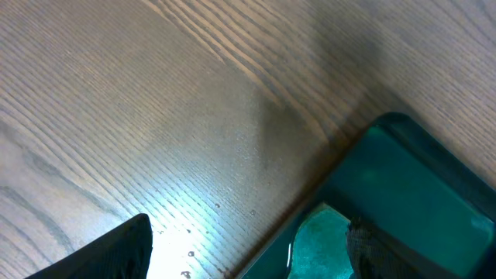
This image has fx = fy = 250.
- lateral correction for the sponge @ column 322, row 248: right
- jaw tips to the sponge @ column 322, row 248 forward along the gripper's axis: 8.7cm
